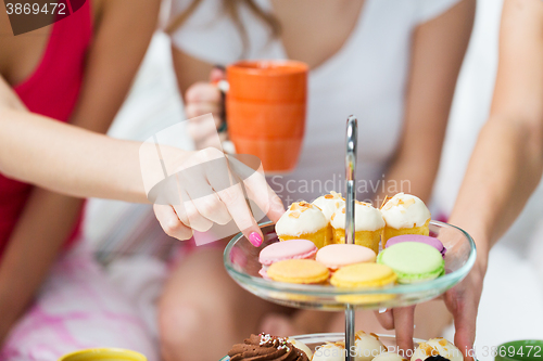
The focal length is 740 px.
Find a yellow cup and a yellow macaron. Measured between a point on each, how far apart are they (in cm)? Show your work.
Yellow cup: at (103, 355), depth: about 60.2 cm
Yellow macaron: at (364, 275), depth: about 50.3 cm
Gap across the image: about 21.5 cm
Depth gap = 60.2 - 50.3 = 9.9 cm
Straight-line distance = sqrt(gap across the image^2 + depth gap^2) = sqrt(21.5^2 + 9.9^2) = 23.7 cm
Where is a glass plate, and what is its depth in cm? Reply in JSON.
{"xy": [343, 297], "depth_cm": 48.4}
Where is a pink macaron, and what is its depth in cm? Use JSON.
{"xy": [286, 253], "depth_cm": 55.1}
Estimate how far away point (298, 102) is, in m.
0.846
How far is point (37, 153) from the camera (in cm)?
77.4
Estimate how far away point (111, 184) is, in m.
0.735
